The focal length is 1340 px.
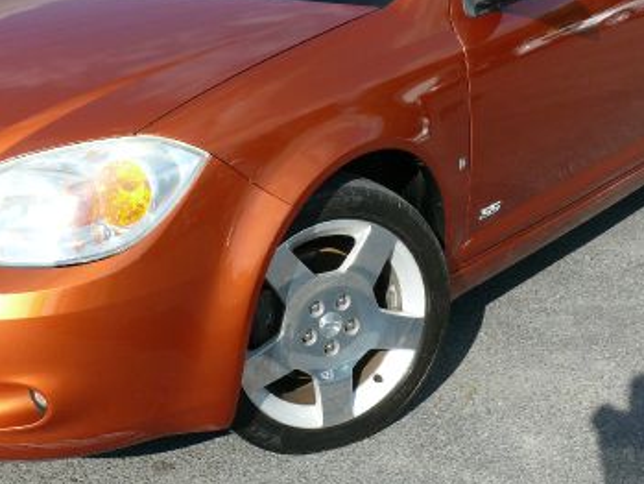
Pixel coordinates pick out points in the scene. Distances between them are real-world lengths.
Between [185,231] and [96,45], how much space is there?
2.22 ft

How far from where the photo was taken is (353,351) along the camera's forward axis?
3.31 m

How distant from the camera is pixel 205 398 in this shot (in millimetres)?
2947

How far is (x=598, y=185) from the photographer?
14.3 ft

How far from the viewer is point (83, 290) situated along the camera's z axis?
105 inches

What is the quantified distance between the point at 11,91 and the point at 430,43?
1.09m

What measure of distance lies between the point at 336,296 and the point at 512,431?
2.17 feet

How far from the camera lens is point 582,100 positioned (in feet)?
13.4

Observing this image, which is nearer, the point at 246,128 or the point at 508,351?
the point at 246,128

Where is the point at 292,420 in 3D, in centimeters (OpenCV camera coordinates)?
(-7, 43, 324)

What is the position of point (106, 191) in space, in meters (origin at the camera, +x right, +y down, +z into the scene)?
(-0.45, -0.10, 2.74)

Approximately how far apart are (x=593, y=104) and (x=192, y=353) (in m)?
1.81

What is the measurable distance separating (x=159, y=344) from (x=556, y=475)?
1.09 metres

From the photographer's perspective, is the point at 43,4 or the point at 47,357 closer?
the point at 47,357

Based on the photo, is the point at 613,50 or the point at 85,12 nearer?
the point at 85,12

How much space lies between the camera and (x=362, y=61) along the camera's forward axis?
3.24 m

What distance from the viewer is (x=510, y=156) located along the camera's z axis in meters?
3.76

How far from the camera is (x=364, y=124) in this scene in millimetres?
3161

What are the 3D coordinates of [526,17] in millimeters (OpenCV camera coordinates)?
(574, -629, 3766)

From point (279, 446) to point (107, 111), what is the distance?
93 centimetres

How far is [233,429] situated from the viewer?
317 centimetres

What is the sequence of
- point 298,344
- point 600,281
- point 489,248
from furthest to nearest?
point 600,281 > point 489,248 > point 298,344

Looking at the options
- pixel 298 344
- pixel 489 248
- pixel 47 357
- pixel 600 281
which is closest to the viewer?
pixel 47 357
